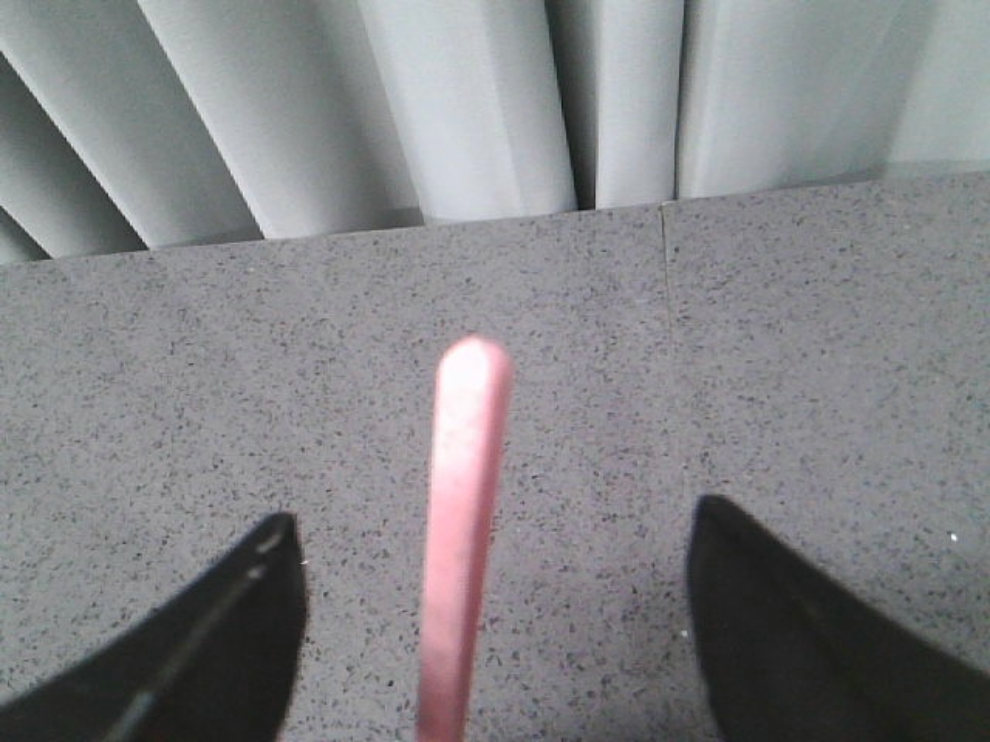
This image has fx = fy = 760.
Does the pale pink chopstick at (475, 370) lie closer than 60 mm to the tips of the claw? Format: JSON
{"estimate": true}

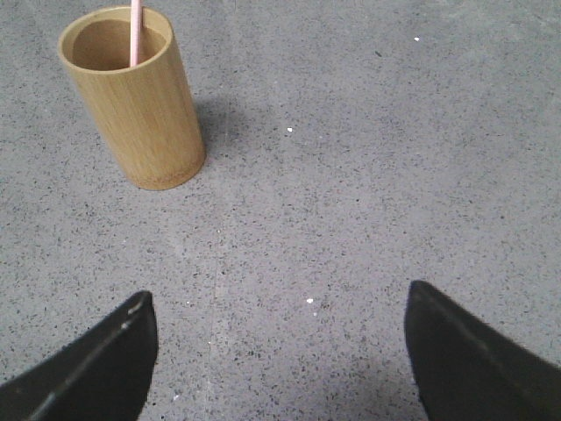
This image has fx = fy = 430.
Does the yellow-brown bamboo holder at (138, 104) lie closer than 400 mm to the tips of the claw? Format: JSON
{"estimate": true}

